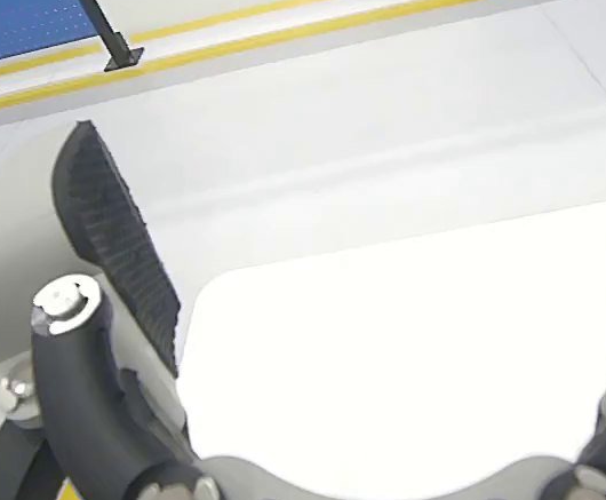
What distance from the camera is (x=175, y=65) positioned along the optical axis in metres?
2.079

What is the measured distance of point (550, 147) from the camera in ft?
4.263

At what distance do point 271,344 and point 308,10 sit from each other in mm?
1848

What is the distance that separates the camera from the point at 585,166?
1224mm

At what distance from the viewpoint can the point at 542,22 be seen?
160.3 centimetres

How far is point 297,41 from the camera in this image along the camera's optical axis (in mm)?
1940

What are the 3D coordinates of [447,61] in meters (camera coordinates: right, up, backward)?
(0.448, 0.589, -1.624)

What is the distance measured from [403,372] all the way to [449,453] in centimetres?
6.4

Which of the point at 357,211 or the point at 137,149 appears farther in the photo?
the point at 137,149

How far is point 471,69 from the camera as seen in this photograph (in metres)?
1.571

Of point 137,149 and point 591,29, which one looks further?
point 137,149

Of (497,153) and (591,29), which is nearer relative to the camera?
(497,153)

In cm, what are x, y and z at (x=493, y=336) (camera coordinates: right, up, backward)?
(13.7, -6.4, -39.7)

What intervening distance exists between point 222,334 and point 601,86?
1.357m

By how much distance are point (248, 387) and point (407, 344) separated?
121 mm

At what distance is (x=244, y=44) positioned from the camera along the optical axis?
2.020 metres

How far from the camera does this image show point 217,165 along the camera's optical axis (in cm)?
166.1

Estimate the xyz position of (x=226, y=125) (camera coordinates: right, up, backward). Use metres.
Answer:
(-0.244, 0.394, -1.764)

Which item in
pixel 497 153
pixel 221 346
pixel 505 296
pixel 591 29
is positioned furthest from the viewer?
pixel 591 29

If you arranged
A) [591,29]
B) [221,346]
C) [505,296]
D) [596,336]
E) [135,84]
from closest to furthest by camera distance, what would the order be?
[596,336]
[505,296]
[221,346]
[591,29]
[135,84]

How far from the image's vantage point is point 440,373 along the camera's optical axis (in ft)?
1.292

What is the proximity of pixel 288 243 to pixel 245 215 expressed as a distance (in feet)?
0.573

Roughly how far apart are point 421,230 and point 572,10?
1004 millimetres
